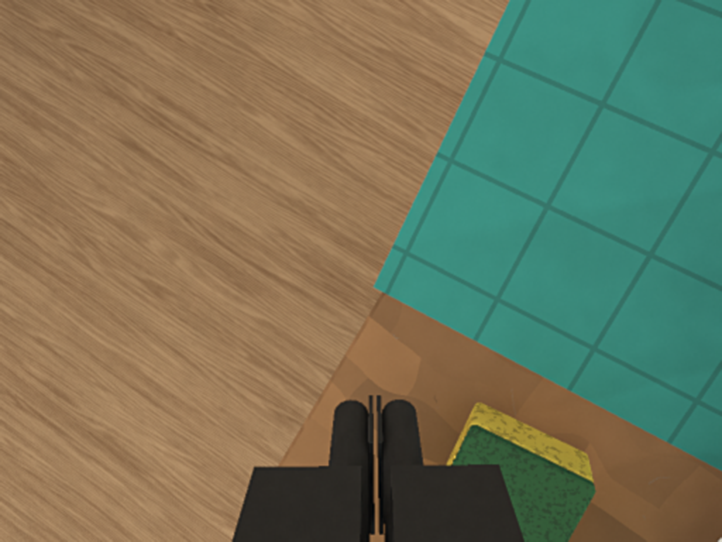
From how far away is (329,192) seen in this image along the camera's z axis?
1153 millimetres

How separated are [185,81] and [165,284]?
1.411 ft

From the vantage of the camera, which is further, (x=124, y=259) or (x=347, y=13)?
(x=124, y=259)

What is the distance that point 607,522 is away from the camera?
0.913 ft

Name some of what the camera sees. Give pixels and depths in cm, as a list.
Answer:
- sponge (530,472): 25.0 cm

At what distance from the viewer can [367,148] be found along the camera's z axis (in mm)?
1120

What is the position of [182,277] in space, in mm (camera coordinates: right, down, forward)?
(-385, 14, 1270)

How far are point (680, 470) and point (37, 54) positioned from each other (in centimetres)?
144.3

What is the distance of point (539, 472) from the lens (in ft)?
0.817

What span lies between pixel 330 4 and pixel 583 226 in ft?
3.202

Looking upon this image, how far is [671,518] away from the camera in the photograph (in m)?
0.270

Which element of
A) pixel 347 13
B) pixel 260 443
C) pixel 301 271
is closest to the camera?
pixel 347 13

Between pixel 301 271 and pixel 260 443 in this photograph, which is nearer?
pixel 301 271

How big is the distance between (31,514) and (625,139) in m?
1.698

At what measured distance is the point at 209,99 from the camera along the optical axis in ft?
3.911

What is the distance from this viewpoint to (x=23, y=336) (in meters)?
1.412

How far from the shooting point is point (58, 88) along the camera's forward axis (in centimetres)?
128.4

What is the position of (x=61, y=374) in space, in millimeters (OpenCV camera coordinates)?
(-712, 246, 1398)
